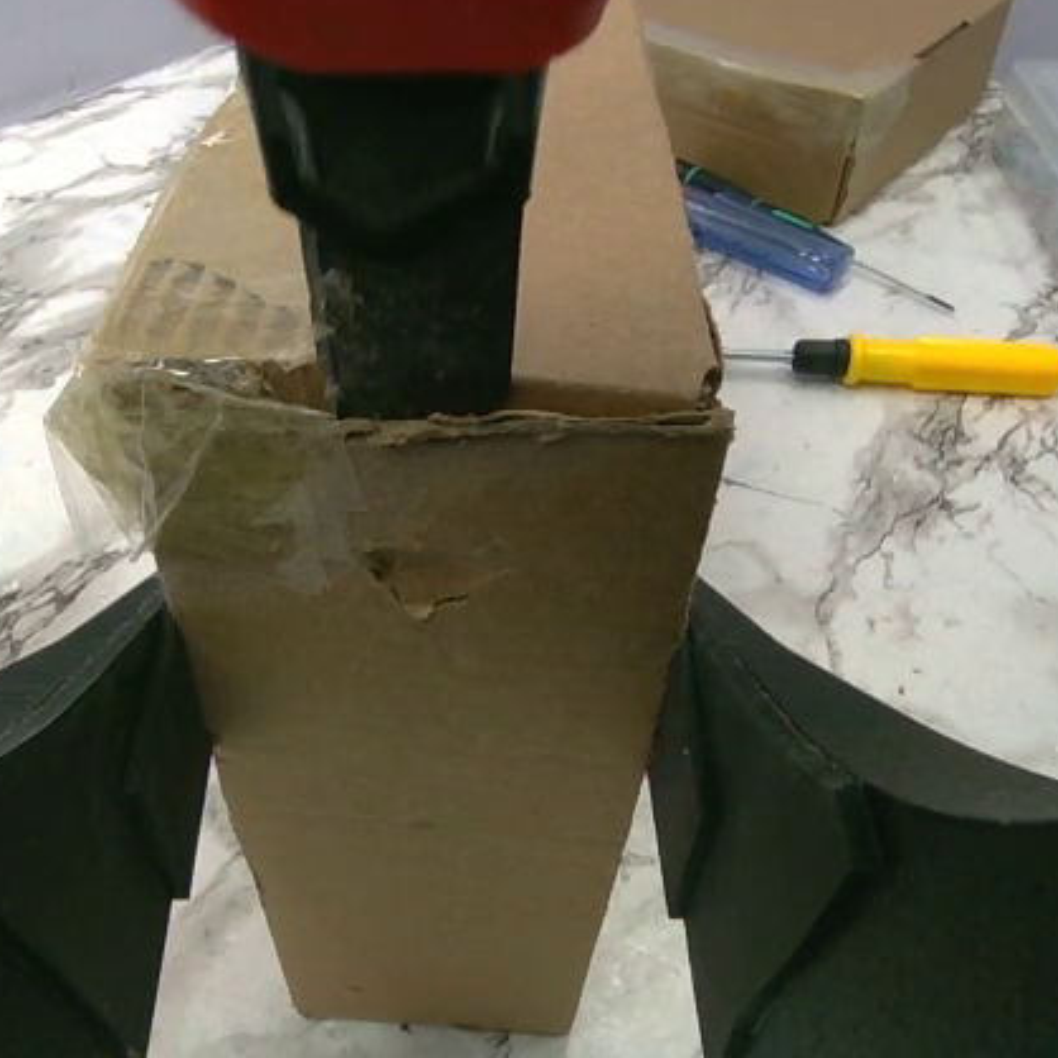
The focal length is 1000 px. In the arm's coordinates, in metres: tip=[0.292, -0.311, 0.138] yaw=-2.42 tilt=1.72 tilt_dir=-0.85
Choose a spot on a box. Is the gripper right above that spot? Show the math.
Box: pixel (431, 606)
Spot straight below the gripper: (454, 942)
Error right in the picture: about 0.003 m
Error up in the picture: about -0.029 m, after correcting for the viewing angle (in raw pixels, the point is above the landing spot)
Picture right, in the arm's axes = (cos(yaw), sin(yaw)) = (cos(-2.42), sin(-2.42)) = (-0.751, -0.661)
Picture up, in the arm's axes = (-sin(yaw), cos(yaw)) = (0.661, -0.751)
Move = error right * picture right + error up * picture up = 0.003 * (-0.751, -0.661) + (-0.029) * (0.661, -0.751) = (-0.021, 0.020) m
New position = tip + move = (0.292, -0.311) + (-0.021, 0.020) = (0.271, -0.291) m
Distance to move = sqrt((-0.021)^2 + 0.020^2) = 0.029 m
Lined up (within 0.02 m)? 0.029 >= 0.02, so no
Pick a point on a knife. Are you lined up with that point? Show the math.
Knife: pixel (398, 125)
Spot straight below the gripper: (454, 942)
Error right in the picture: about 0.003 m
Error up in the picture: about -0.033 m, after correcting for the viewing angle (in raw pixels, the point is above the landing spot)
Picture right, in the arm's axes = (cos(yaw), sin(yaw)) = (cos(-2.42), sin(-2.42)) = (-0.751, -0.661)
Picture up, in the arm's axes = (-sin(yaw), cos(yaw)) = (0.661, -0.751)
Move = error right * picture right + error up * picture up = 0.003 * (-0.751, -0.661) + (-0.033) * (0.661, -0.751) = (-0.024, 0.023) m
New position = tip + move = (0.292, -0.311) + (-0.024, 0.023) = (0.268, -0.288) m
Distance to move = sqrt((-0.024)^2 + 0.023^2) = 0.033 m
Lined up (within 0.02 m)? 0.033 >= 0.02, so no
